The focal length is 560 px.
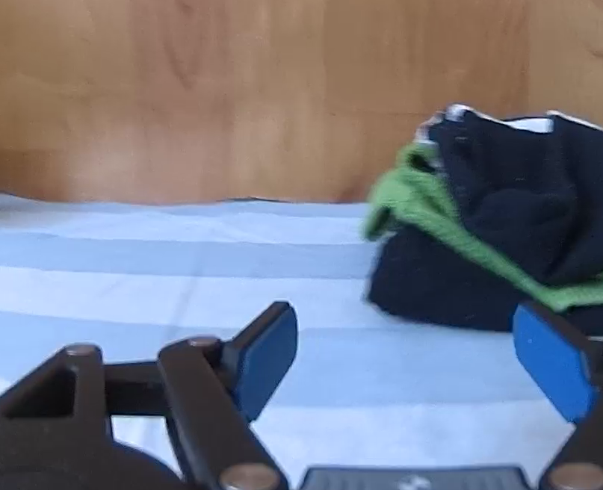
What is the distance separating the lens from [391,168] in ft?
1.55

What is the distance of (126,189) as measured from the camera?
1.630 feet

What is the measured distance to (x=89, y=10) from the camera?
17.19 inches

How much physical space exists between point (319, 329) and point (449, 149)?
12.7 centimetres

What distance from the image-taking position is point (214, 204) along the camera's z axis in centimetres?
47.6

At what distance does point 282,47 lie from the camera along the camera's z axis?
444 mm

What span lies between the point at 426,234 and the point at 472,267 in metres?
0.03

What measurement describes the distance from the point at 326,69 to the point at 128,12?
183mm

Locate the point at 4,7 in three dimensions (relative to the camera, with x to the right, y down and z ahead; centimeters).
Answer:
(-29.0, -20.6, 43.4)

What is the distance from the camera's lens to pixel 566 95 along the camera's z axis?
1.421ft

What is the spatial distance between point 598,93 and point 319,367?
361 millimetres

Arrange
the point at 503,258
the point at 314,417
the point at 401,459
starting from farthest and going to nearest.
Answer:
the point at 503,258 → the point at 314,417 → the point at 401,459

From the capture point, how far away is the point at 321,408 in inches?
8.84

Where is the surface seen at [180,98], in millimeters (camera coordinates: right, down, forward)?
(-109, -123, 467)

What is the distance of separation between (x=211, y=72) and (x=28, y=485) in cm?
43.5

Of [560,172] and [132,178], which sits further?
[132,178]

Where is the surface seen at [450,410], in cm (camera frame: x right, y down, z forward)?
(5.9, 6.9, 21.6)

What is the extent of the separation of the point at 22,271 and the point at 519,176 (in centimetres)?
32.5

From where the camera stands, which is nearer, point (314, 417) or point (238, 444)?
point (238, 444)

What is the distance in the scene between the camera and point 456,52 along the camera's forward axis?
0.43 m

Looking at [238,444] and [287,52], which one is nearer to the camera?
[238,444]

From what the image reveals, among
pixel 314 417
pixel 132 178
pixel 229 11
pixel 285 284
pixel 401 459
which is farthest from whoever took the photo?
pixel 132 178

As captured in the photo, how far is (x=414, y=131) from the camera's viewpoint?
461mm
